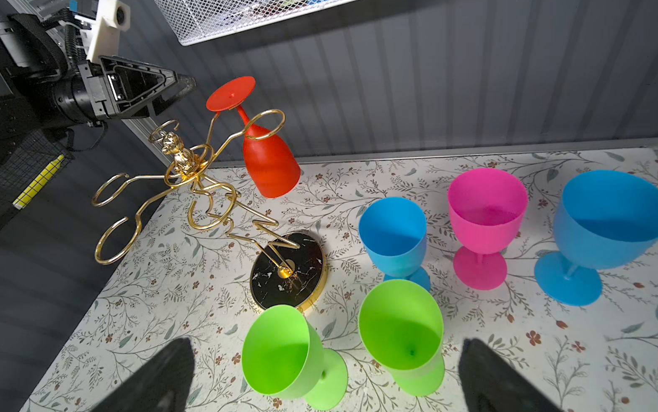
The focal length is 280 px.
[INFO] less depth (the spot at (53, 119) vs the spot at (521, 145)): The spot at (53, 119)
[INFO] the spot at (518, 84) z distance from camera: 49 cm
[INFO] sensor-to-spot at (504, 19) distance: 42 cm
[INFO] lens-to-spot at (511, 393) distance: 7 cm
